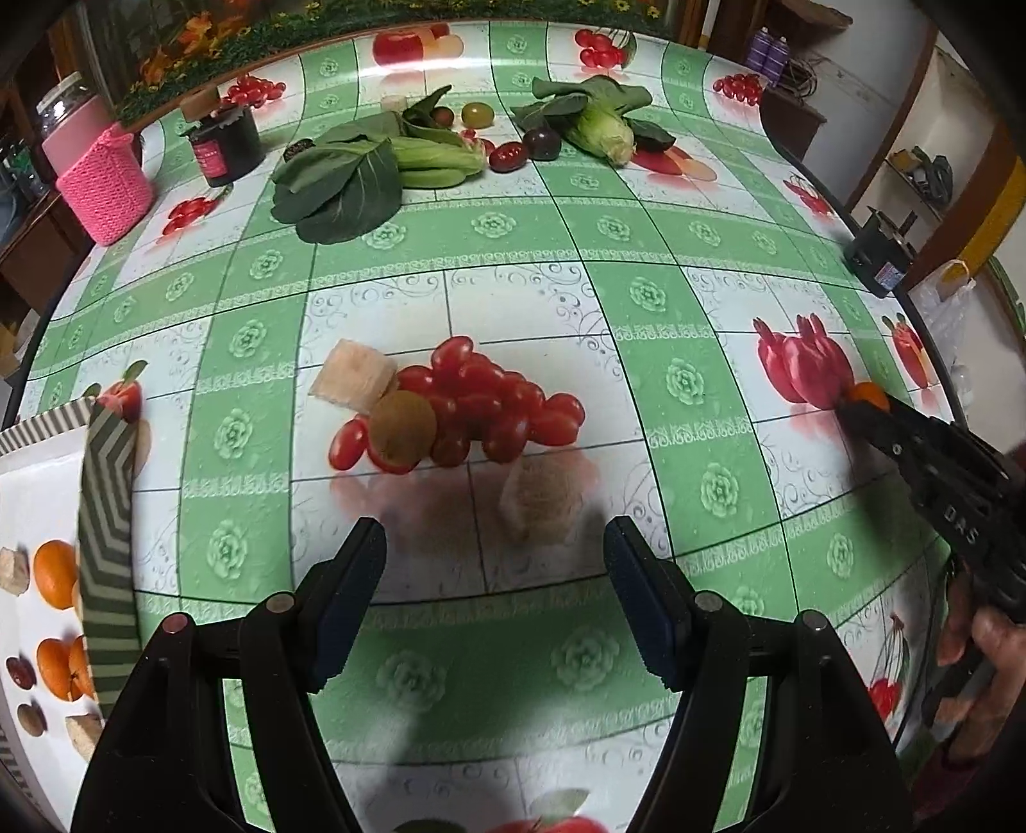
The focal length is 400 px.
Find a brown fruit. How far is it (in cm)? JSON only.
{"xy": [401, 426], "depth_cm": 12.3}
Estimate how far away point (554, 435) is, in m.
0.14
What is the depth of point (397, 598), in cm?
11.9
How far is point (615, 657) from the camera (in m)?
0.11
